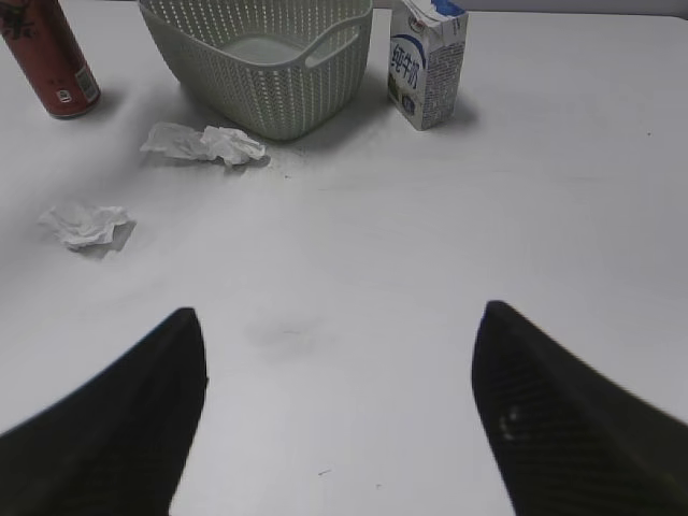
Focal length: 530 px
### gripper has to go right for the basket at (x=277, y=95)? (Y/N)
N

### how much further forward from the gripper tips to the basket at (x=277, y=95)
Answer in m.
0.344 m

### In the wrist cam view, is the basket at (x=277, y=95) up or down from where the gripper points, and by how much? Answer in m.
Up by 0.001 m

